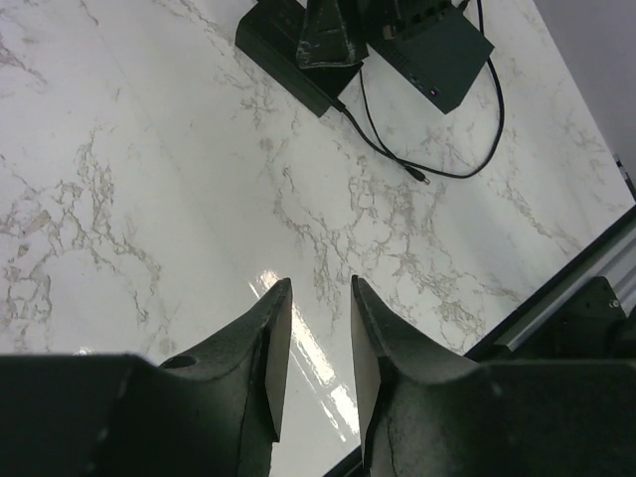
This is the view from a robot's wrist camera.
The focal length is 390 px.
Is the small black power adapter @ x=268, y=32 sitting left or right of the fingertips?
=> left
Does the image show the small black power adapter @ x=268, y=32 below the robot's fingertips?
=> no
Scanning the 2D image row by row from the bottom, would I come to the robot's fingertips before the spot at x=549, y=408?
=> no
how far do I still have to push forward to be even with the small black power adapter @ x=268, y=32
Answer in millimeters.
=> 273
